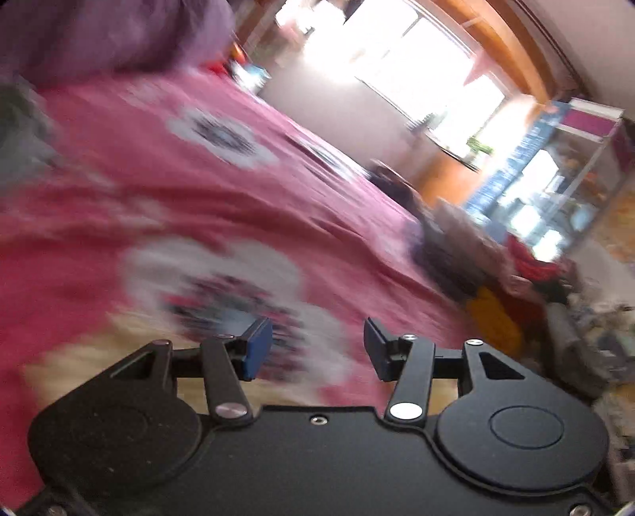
Tell me how far into the scene pixel (522, 103) sits, measured from the camera. (in mm) Roughly is fine. Leave out the unit.
Answer: 2515
Is the gap between the camera and pixel (335, 25) smaller than 1600 mm?
Answer: No
Out of pixel (189, 238) and pixel (546, 253), which is closer in?
Answer: pixel (189, 238)
